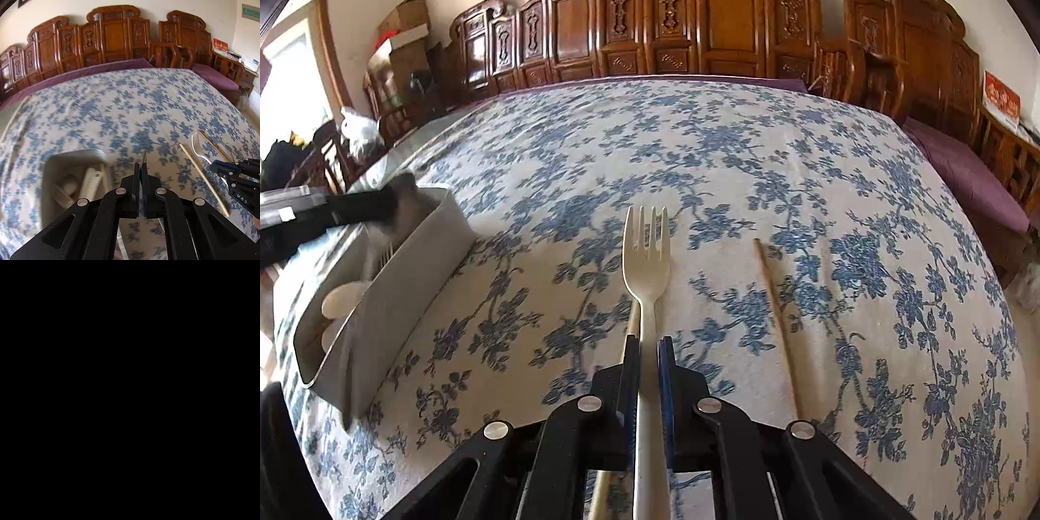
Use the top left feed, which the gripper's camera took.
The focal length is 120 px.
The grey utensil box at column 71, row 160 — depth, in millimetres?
I'd estimate 205mm.
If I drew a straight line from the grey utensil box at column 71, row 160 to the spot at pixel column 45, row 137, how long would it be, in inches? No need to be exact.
It's about 6in.
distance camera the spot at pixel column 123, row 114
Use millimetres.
The camera is 335mm from the spot at pixel column 123, row 114.
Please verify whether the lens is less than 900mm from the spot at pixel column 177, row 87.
yep
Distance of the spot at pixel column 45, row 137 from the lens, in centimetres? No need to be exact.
Somewhere near 29cm.
